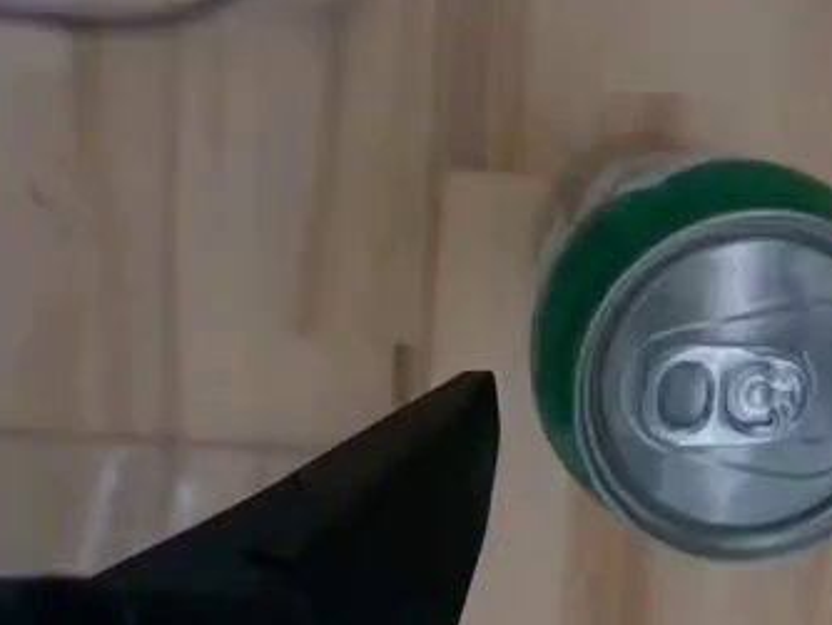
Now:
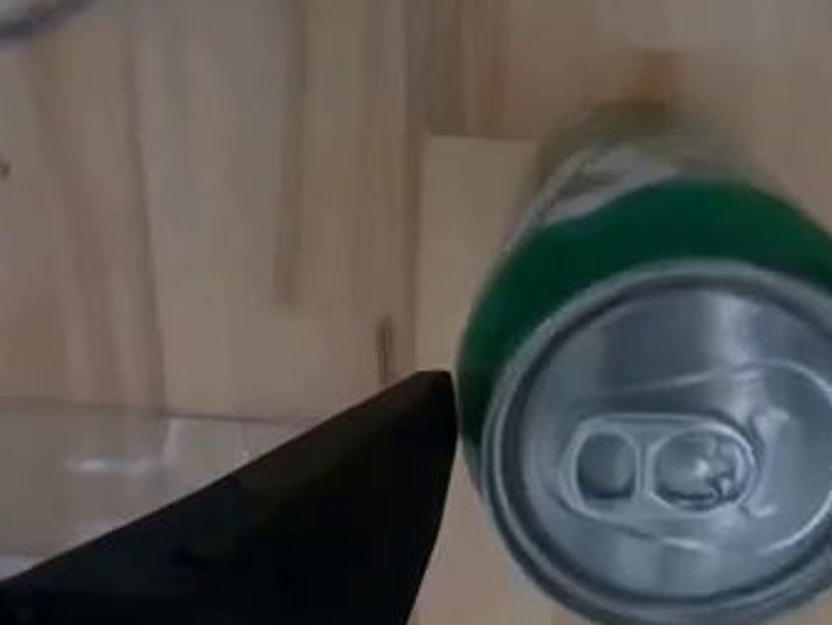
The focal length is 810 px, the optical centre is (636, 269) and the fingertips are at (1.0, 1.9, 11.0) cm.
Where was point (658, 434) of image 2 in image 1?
[730, 360]
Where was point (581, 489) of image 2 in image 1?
[661, 418]
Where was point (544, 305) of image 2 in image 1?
[635, 250]
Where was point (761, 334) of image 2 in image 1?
[811, 277]
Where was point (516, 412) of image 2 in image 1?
[604, 350]
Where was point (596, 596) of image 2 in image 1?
[678, 520]
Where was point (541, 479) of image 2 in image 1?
[624, 412]
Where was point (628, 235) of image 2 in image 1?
[698, 194]
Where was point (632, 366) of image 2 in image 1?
[706, 303]
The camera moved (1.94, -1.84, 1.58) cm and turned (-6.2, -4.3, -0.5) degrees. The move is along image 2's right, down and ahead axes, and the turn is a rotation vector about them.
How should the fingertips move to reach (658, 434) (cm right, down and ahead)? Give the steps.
Match in image 1: (730, 360)
Lens distortion: small
Corrected for the turn = (730, 360) rotated by (6.2, 4.3, 0.5) degrees = (791, 274)
Disparity in y = 274 − 434 = -160 px
Pixels from centre = 274 − 269 = 5 px
Depth = (focal length × move down − pixels from centre × move ahead) / disparity = (810 × (-1.84) − 5 × 1.58) / (-160) = (-1490.4 − 7.9) / (-160) = -1498.3 / (-160) = 9.4 cm
Right of the camera = (x − centre x) × depth / focal length = (658 − 636) × 9.4 / 810 = 0.3 cm
Down from the camera = (y − centre y) × depth / focal length = (434 − 269) × 9.4 / 810 = 1.9 cm
Offset = (right, down, depth) − fingertips = (0.3, 1.9, 9.4) − (1.0, 1.9, 11.0) = (-0.7, 0.0, -1.6) cm
Between the fingers? yes
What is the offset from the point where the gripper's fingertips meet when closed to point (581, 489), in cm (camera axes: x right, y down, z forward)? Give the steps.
Match in image 1: (661, 418)
Lens distortion: small
Corrected for the turn = (661, 418) rotated by (6.2, 4.3, 0.5) degrees = (720, 330)
Disparity in y = 330 − 489 = -159 px
Pixels from centre = 330 − 269 = 61 px
Depth = (focal length × move down − pixels from centre × move ahead) / disparity = (810 × (-1.84) − 61 × 1.58) / (-159) = (-1490.4 − 96.38) / (-159) = -1586.78 / (-159) = 10.0 cm
Right of the camera = (x − centre x) × depth / focal length = (581 − 636) × 10.0 / 810 = -0.7 cm
Down from the camera = (y − centre y) × depth / focal length = (489 − 269) × 10.0 / 810 = 2.7 cm
Offset = (right, down, depth) − fingertips = (-0.7, 2.7, 10.0) − (1.0, 1.9, 11.0) = (-1.7, 0.8, -1.0) cm
Between the fingers? yes
